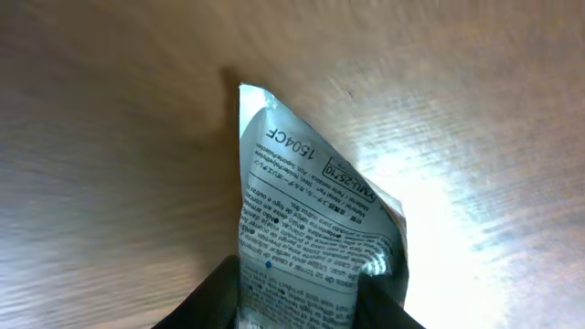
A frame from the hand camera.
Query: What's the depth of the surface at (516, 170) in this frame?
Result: 11.8 cm.
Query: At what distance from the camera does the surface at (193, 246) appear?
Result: 10.3 cm.
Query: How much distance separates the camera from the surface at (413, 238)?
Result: 12.1 cm.
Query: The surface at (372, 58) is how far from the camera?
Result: 9.1 cm.
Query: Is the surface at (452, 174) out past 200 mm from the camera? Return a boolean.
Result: False
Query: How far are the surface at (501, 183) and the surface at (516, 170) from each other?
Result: 0.8 cm.
